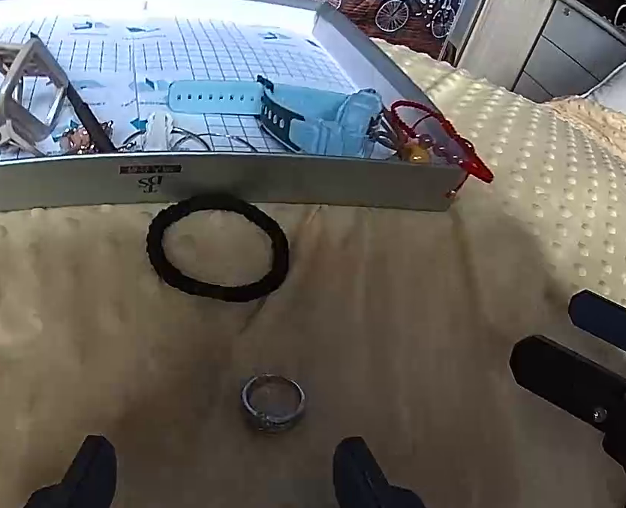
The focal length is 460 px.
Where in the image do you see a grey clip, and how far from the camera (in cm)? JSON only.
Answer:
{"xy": [6, 100], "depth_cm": 14.7}

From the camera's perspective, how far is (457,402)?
6.58 inches

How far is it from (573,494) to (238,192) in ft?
0.637

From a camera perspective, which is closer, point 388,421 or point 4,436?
point 4,436

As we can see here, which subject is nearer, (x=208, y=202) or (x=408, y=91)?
(x=208, y=202)

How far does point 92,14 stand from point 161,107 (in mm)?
165

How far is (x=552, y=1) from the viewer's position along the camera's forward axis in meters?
1.019

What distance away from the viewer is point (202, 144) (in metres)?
0.225

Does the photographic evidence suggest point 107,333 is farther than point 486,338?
No

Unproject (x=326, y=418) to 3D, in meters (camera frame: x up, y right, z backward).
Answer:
(-0.053, 0.005, -0.145)

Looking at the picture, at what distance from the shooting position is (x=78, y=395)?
12.2cm

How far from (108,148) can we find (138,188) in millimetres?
26

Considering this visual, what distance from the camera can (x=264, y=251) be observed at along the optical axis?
189mm

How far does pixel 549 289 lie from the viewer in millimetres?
248

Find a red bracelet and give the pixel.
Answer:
(439, 136)

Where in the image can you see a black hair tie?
(218, 256)

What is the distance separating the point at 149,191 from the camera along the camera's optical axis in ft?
0.593

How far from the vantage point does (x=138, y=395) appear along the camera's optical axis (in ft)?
0.426

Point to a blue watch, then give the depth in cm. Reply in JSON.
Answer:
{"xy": [307, 114], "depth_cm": 23.1}

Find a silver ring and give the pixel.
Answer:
[272, 401]

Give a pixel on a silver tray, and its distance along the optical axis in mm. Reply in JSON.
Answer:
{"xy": [112, 193], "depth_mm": 174}

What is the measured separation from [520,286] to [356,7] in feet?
2.900

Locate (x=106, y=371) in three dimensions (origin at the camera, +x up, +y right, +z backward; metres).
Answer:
(-0.036, -0.064, -0.131)
